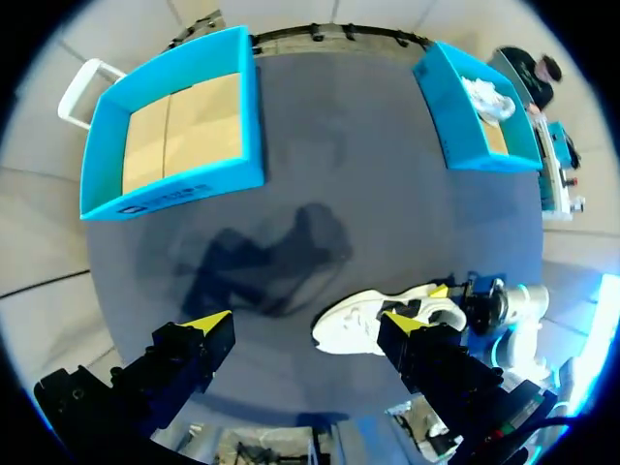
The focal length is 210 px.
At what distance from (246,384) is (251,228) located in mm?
369

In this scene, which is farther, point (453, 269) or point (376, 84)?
point (453, 269)

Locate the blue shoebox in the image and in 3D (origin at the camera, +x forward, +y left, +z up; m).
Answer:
(175,185), at (0.234, 0.183, 0.071)

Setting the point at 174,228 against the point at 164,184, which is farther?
the point at 174,228

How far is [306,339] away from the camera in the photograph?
381mm

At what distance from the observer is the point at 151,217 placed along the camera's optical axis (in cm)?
34.6

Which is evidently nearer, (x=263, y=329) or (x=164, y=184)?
(x=164, y=184)

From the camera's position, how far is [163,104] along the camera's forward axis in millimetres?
323

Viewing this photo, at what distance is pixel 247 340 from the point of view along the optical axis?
1.226 ft

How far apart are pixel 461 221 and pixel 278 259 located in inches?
16.81

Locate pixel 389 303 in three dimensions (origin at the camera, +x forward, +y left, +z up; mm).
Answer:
(338, -148, -120)

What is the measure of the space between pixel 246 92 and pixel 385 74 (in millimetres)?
369

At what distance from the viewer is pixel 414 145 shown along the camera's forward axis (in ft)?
1.217

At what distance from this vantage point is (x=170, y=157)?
0.338 m

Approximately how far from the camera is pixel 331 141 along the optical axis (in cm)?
36.1

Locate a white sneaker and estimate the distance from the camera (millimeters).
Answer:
(355, 324), 324 millimeters

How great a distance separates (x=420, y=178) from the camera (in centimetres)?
37.6

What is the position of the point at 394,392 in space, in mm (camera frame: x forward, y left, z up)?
(406, -238, -428)

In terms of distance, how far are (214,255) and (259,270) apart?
0.092 metres
